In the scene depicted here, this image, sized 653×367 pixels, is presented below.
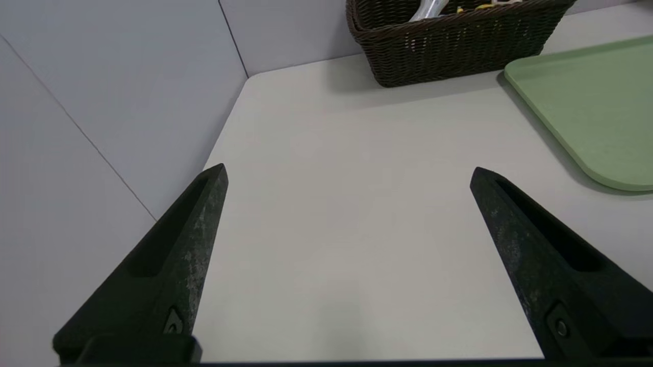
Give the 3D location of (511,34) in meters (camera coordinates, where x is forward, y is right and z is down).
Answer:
(0.431, 0.245, -0.201)

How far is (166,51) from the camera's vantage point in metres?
0.42

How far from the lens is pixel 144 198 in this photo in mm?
359

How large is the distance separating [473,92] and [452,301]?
31.6cm

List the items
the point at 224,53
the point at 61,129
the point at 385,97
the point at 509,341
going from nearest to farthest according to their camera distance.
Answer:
the point at 509,341
the point at 61,129
the point at 385,97
the point at 224,53

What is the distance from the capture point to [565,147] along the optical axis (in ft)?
1.07

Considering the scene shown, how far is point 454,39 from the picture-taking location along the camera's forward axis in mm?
434

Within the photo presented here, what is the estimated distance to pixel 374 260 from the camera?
28.8 cm

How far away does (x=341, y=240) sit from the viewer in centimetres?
31.2

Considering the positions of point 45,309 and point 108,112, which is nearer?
point 45,309

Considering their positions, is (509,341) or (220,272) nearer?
(509,341)

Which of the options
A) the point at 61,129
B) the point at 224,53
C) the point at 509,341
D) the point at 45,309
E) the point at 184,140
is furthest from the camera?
the point at 224,53

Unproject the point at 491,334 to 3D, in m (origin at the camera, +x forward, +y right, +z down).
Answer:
(0.223, 0.113, 0.102)

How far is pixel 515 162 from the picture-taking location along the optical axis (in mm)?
336

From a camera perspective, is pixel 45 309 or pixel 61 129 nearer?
pixel 45 309

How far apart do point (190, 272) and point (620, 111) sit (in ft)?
1.51

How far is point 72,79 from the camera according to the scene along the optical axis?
0.28 m

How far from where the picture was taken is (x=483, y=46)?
1.465 ft

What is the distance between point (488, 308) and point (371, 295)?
0.282 ft

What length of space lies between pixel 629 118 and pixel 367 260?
32.2 cm

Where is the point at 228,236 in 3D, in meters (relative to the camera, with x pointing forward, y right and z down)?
(0.350, -0.104, 0.054)

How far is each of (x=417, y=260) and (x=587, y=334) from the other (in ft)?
0.70

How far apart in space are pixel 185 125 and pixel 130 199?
0.492 ft
